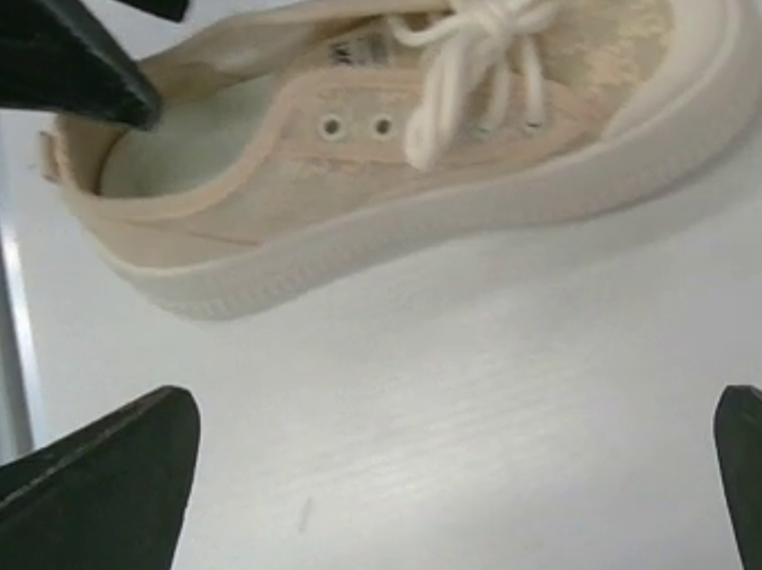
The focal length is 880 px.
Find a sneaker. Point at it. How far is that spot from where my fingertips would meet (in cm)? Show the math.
Where the fingertips would meet: pixel (454, 413), depth ≈ 14.9 cm
Sneaker: pixel (549, 81), depth ≈ 27.1 cm
Forward = object depth - fingertip depth = 27.1 - 14.9 = 12.2 cm
Right of the fingertips ≈ 2.6 cm
Down from the fingertips ≈ -8.6 cm
Straight-line distance = sqrt(forward^2 + right^2 + down^2) = sqrt(12.2^2 + 2.6^2 + (-8.6)^2) = 15.2 cm
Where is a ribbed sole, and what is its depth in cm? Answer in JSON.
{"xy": [613, 174], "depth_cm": 29.4}
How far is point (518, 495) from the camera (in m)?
0.305
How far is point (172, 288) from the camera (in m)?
0.310
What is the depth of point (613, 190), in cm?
30.5
